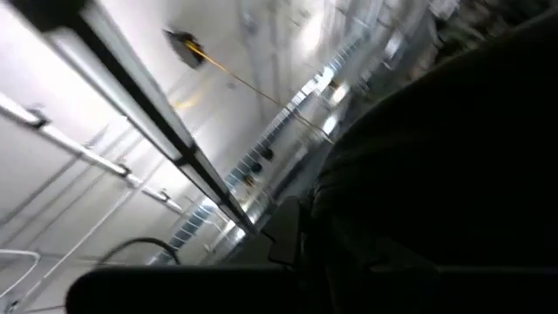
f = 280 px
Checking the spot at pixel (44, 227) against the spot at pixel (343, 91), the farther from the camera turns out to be the spot at pixel (343, 91).
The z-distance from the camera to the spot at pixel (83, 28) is ninety-five centimetres.
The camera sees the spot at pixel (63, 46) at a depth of ninety-five centimetres.
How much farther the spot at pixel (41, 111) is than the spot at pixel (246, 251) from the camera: one hundred sixty-nine centimetres.
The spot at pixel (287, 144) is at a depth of four hundred eighty-two centimetres.
